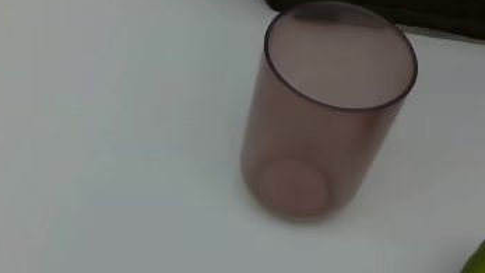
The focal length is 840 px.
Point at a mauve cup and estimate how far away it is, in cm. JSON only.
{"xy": [337, 74], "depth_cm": 40.6}
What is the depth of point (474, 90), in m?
0.506
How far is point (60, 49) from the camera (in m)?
0.488
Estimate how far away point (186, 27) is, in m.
0.510
